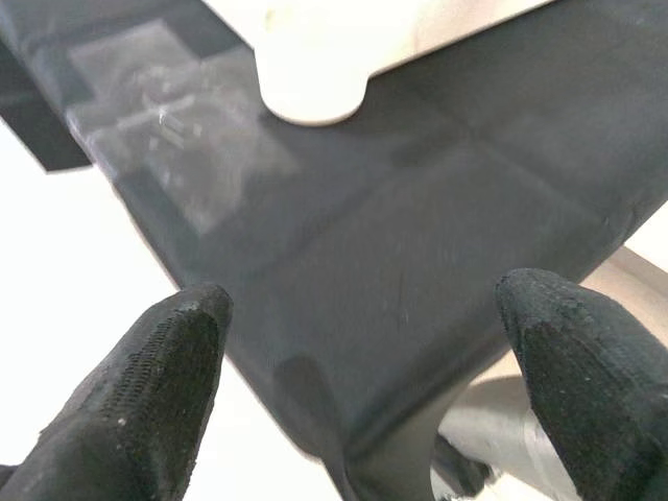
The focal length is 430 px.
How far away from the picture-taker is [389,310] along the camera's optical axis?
7.95 inches

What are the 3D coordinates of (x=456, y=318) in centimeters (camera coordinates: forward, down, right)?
(20.1, 3.5, 5.4)

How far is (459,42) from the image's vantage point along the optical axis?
0.34m

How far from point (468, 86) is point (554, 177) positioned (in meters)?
0.10

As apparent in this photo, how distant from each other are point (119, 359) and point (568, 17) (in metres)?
0.43

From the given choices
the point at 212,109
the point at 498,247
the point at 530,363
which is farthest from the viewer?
the point at 212,109

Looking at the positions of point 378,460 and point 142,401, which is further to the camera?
point 378,460

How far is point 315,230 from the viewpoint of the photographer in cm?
22.7

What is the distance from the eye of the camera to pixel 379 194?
243mm

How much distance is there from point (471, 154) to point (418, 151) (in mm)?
33

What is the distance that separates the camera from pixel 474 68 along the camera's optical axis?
32.0 cm

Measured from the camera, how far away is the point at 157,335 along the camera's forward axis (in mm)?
73

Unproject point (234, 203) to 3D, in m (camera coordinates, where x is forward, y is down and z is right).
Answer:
(0.237, -0.024, -0.060)

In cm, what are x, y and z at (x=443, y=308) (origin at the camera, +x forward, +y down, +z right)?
(20.4, 3.0, 4.8)

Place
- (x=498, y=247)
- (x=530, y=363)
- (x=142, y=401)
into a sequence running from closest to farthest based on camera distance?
(x=142, y=401) → (x=530, y=363) → (x=498, y=247)

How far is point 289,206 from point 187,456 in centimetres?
17.3

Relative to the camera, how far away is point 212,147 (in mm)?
263

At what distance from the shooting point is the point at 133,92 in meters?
0.29

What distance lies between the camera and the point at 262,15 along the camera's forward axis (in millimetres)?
208

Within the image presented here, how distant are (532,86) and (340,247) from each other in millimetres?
202

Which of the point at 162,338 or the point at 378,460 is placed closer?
the point at 162,338

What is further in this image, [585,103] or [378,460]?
[585,103]

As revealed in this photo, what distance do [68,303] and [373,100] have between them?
0.84m
